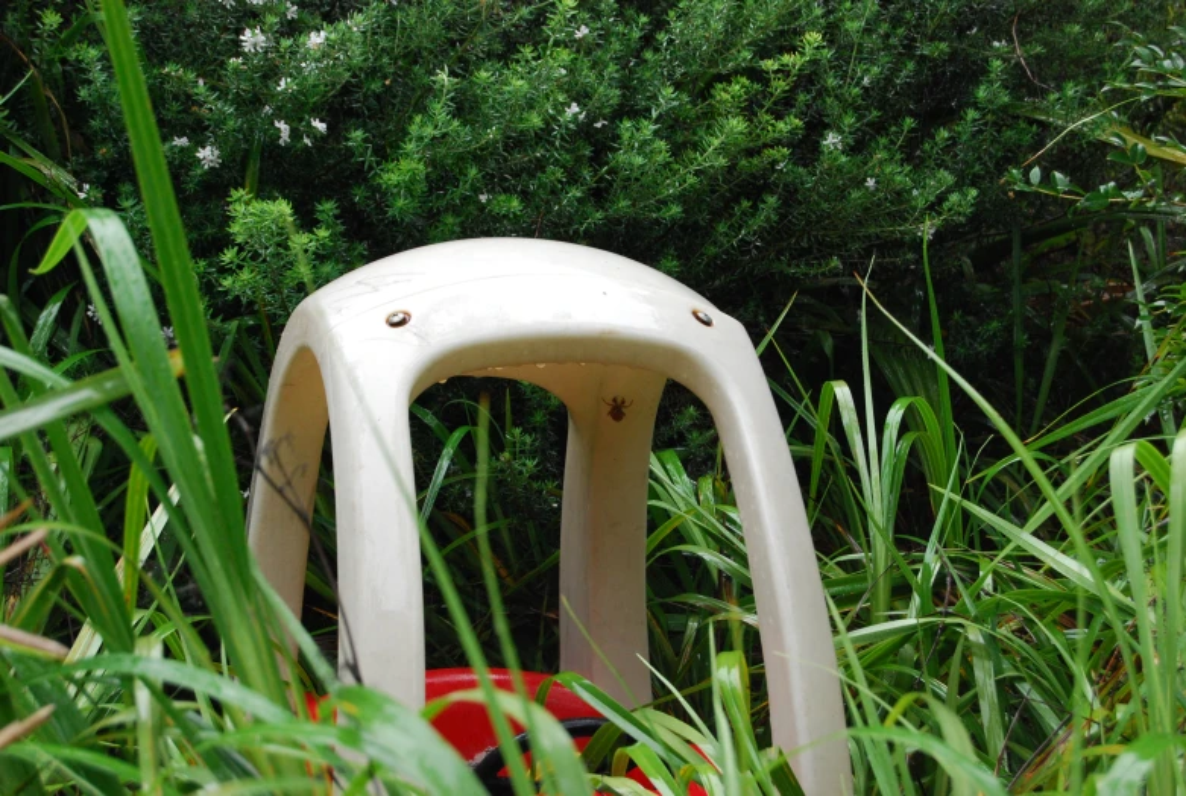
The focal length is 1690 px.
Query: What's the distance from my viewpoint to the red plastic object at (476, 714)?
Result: 53.5 in
